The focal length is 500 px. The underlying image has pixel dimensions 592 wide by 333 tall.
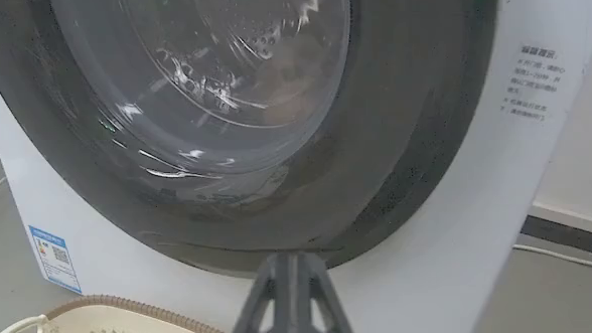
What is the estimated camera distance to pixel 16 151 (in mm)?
609

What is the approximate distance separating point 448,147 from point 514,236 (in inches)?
4.73

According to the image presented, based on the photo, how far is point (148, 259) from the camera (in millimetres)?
603

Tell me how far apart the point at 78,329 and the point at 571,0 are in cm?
57.6

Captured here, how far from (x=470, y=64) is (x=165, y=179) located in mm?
304

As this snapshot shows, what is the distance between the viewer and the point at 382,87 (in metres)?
0.338

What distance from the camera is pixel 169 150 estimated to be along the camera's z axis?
512 mm

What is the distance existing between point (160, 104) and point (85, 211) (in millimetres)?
198

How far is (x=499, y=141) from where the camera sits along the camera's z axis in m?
0.363

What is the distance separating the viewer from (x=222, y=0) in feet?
1.433

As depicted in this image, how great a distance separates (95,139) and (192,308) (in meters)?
0.246

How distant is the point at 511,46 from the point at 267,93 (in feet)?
0.664

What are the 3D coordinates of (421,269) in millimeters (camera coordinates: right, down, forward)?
(112, 93, 441)

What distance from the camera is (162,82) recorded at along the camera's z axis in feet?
1.667

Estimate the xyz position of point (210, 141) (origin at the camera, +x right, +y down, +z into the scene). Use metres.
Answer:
(-0.088, -0.025, 0.506)

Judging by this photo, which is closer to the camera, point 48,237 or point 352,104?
point 352,104

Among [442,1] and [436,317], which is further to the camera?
[436,317]

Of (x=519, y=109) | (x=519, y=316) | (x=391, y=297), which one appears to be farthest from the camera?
(x=519, y=316)

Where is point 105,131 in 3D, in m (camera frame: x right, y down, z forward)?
(-0.197, -0.036, 0.508)

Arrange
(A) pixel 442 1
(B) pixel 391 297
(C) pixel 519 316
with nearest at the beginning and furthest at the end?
(A) pixel 442 1, (B) pixel 391 297, (C) pixel 519 316

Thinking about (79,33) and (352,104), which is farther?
(79,33)

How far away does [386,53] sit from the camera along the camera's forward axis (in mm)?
330

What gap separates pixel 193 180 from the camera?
475 millimetres
